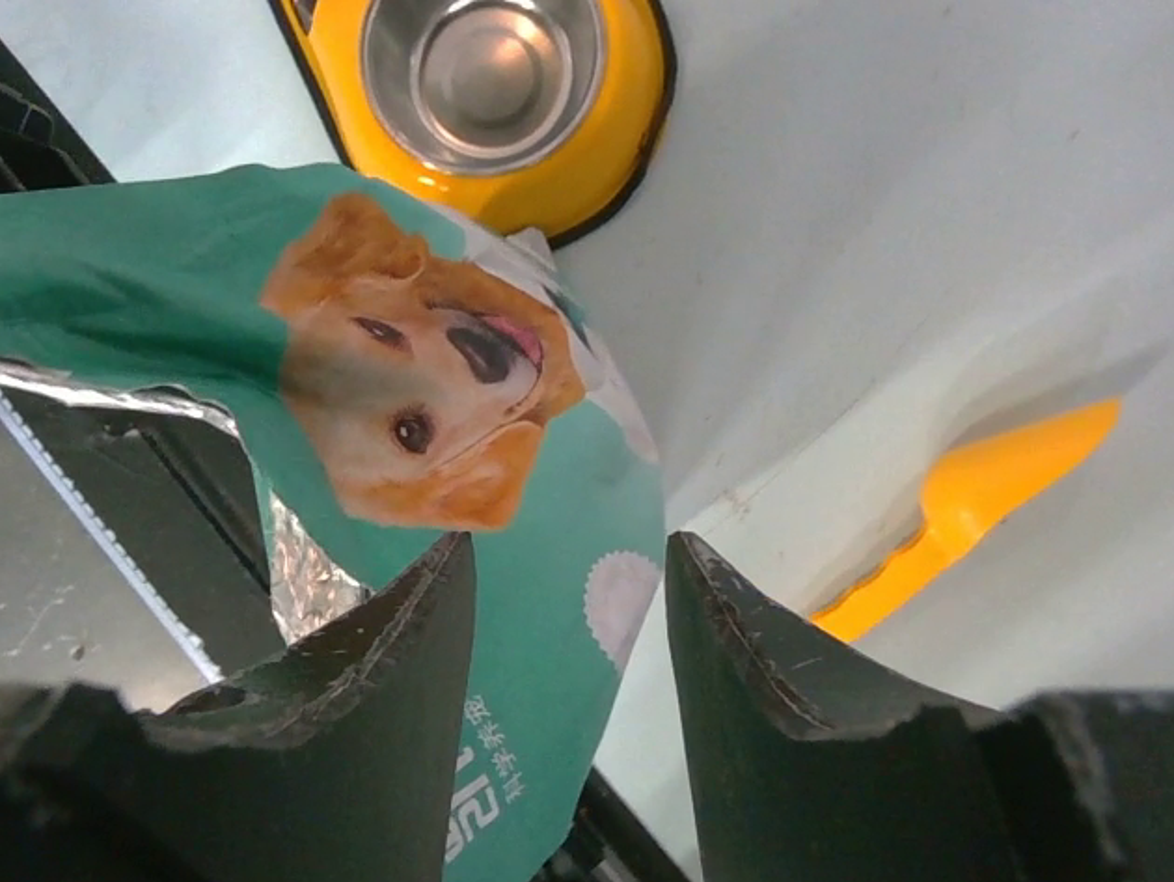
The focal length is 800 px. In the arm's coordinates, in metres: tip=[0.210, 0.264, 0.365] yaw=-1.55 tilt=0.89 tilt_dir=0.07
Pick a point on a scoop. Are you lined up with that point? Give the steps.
Scoop: pixel (997, 470)
Going straight down, the gripper lands at: (590, 511)
Offset right in the image ~ 0.213 m
Offset up in the image ~ 0.007 m
Image right, in the arm's axes = (cos(yaw), sin(yaw)) = (cos(-1.55), sin(-1.55)) = (0.021, -1.000)
Image up, in the arm's axes = (-sin(yaw), cos(yaw)) = (1.000, 0.021)
Move = offset right * image right + offset up * image up = 0.213 * (0.021, -1.000) + 0.007 * (1.000, 0.021) = (0.011, -0.213) m
New position = tip + move = (0.210, 0.264) + (0.011, -0.213) = (0.221, 0.051) m
Distance to move = sqrt(0.011**2 + (-0.213)**2) = 0.213 m
Lined up (within 0.02 m)? 0.213 >= 0.02, so no
